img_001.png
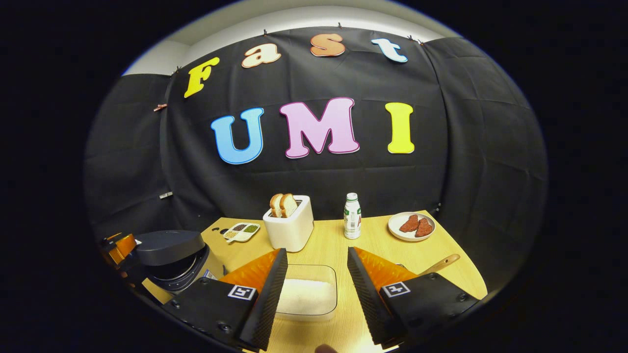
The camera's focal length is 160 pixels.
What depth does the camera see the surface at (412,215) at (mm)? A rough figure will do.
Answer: The distance between the lens and the surface at (412,215) is 604 millimeters.
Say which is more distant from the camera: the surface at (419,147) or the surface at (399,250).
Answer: Measured from the camera, the farther of the surface at (419,147) and the surface at (399,250) is the surface at (419,147).
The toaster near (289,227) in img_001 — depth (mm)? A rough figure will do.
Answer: As far as I can tell, the toaster near (289,227) in img_001 is 470 millimeters from the camera.
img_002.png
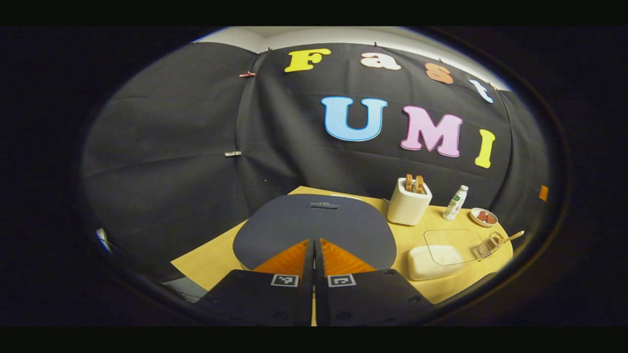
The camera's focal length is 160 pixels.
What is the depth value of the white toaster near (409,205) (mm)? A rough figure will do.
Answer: The estimated depth of the white toaster near (409,205) from the camera is 485 millimeters.
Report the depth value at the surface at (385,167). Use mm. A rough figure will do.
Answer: The z-distance from the camera to the surface at (385,167) is 753 millimeters.
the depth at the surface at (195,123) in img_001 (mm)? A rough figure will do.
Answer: The surface at (195,123) in img_001 has a depth from the camera of 690 millimeters.
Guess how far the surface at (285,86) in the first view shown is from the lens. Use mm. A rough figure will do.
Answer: From where the picture was taken, the surface at (285,86) in the first view shown is about 649 millimeters away.
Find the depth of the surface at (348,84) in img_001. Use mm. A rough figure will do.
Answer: The camera depth at the surface at (348,84) in img_001 is 655 millimeters.
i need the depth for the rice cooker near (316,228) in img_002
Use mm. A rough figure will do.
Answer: The distance from the camera to the rice cooker near (316,228) in img_002 comes out to 194 millimeters.
